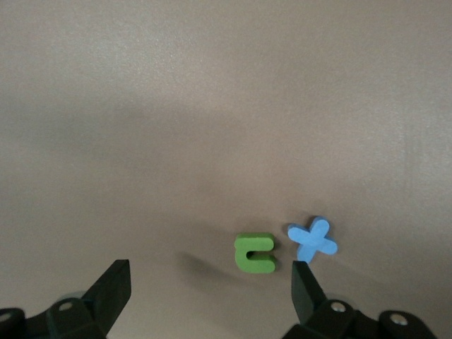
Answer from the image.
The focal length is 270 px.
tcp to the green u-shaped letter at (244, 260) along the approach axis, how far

0.005 m along the approach axis.

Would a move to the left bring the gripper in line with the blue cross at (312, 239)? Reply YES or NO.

NO

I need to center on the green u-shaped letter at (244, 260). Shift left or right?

Should be right.

